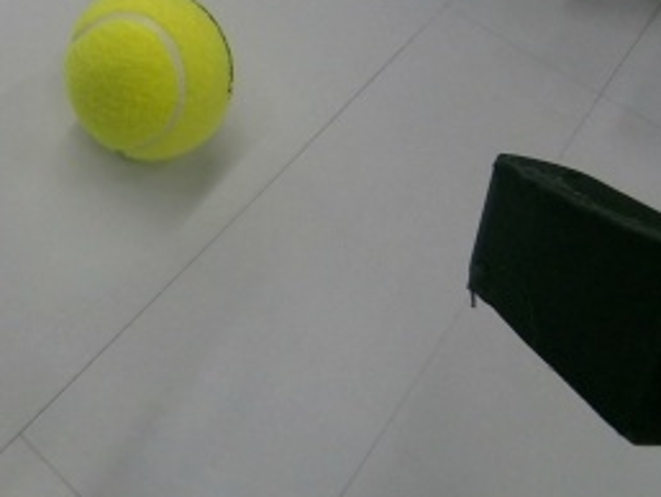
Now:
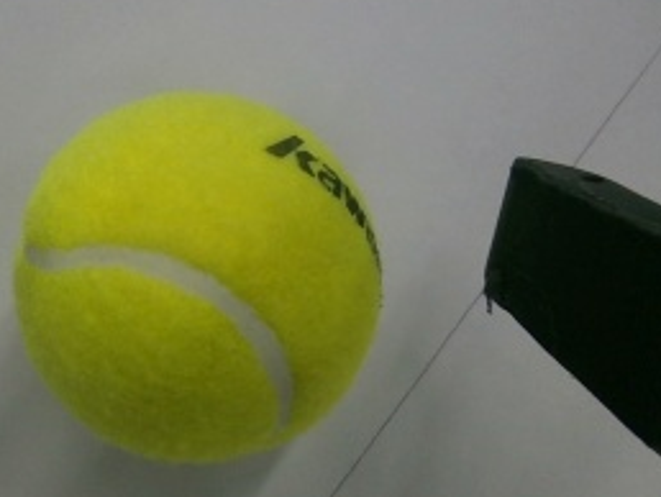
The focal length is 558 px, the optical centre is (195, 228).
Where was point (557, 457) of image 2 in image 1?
[363, 211]
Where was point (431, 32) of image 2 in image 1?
[289, 22]
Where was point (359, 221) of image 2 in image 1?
[216, 25]
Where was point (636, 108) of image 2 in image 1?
[407, 58]
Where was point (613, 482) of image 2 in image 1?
[397, 225]
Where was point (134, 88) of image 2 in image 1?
hidden
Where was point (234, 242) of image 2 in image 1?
[159, 10]
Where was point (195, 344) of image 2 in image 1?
[144, 43]
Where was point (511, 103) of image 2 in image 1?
[334, 54]
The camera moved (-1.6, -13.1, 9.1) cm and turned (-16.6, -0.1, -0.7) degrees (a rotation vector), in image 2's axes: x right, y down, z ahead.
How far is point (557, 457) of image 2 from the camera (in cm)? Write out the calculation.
In image 1: (363, 211)
Lens distortion: small
Corrected for the turn = (363, 211) rotated by (16.6, 0.1, 0.7) degrees = (374, 45)
Parallax in y = 45 − 457 = -412 px
Pixels from centre = 45 − 228 = -183 px
Depth = (focal length × move down − pixels from centre × move ahead) ÷ parallax = (558 × (-13.1) − (-183) × 9.1) ÷ (-412) = (-7309.8 − (-1665.3)) ÷ (-412) = -5644.5 ÷ (-412) = 13.7 cm
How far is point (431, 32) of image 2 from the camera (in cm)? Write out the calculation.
In image 1: (289, 22)
Lens distortion: small
Corrected for the turn = (289, 22) rotated by (16.6, 0.1, 0.7) degrees = (310, -189)
Parallax in y = -189 − 32 = -221 px
Pixels from centre = -189 − 228 = -417 px
Depth = (focal length × move down − pixels from centre × move ahead) ÷ parallax = (558 × (-13.1) − (-417) × 9.1) ÷ (-221) = (-7309.8 − (-3794.7)) ÷ (-221) = -3515.1 ÷ (-221) = 15.9 cm
